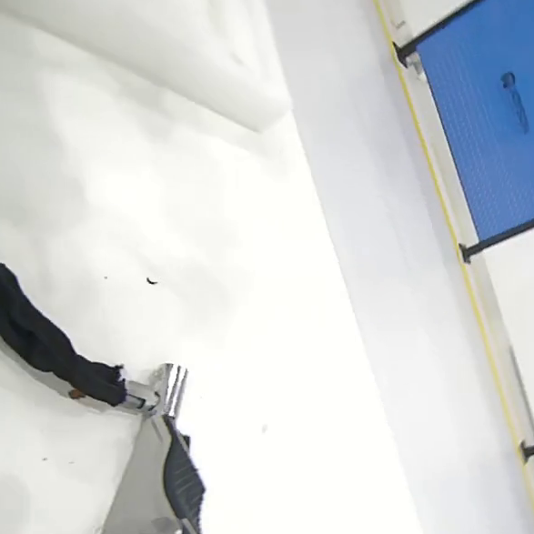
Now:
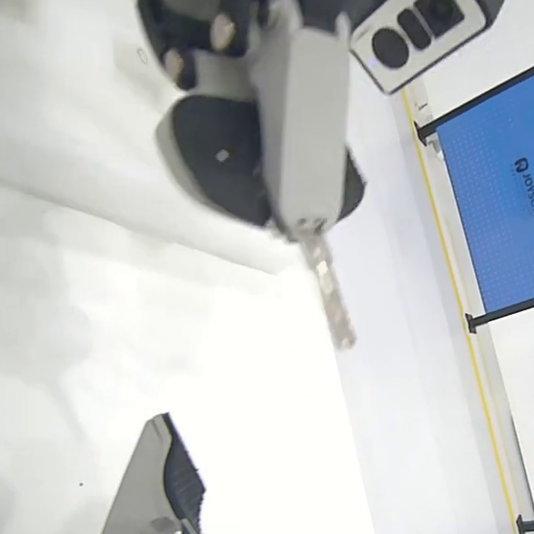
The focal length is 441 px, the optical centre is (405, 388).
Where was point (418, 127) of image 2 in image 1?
[398, 48]
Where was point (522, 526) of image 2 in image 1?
[526, 450]
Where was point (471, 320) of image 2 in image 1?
[465, 250]
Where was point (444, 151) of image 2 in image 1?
[426, 71]
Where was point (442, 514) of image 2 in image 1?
[447, 439]
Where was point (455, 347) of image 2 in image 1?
[450, 278]
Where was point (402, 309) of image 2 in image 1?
[395, 240]
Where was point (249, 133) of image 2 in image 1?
out of view
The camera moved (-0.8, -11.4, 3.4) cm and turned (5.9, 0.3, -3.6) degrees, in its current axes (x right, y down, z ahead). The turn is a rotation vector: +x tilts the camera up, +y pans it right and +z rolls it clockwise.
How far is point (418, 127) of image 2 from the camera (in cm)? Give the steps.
Same point in image 1: (398, 48)
Lens distortion: too large to triangulate
Depth ≈ 309.1 cm
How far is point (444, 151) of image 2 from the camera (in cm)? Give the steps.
Same point in image 1: (426, 71)
Lens distortion: too large to triangulate
Depth ≈ 301.9 cm
